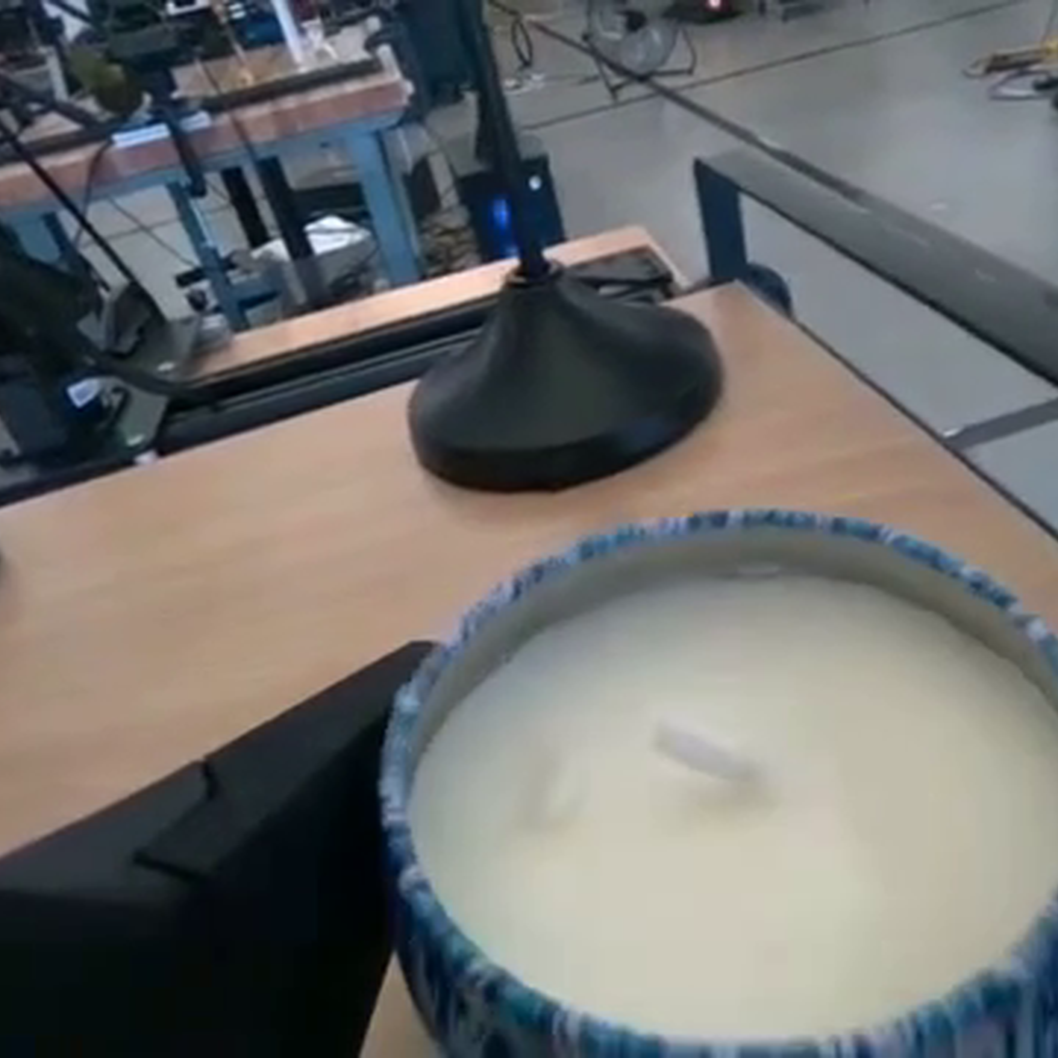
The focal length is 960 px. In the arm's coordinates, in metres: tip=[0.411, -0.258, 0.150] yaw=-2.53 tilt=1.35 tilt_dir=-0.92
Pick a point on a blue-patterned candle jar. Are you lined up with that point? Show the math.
Blue-patterned candle jar: at (750, 777)
Going straight down, the gripper lands at: (735, 688)
Gap right in the image ~ 0.002 m
Gap up in the image ~ -0.026 m
Image right, in the arm's axes = (cos(yaw), sin(yaw)) = (cos(-2.53), sin(-2.53)) = (-0.819, -0.574)
Image up, in the arm's axes = (-sin(yaw), cos(yaw)) = (0.574, -0.819)
Move = gap right * image right + gap up * image up = 0.002 * (-0.819, -0.574) + (-0.026) * (0.574, -0.819) = (-0.017, 0.020) m
Target = tip + move = (0.411, -0.258) + (-0.017, 0.020) = (0.394, -0.238) m
Distance to move = sqrt((-0.017)**2 + 0.020**2) = 0.026 m
Lined up (within 0.02 m)? 0.026 >= 0.02, so no
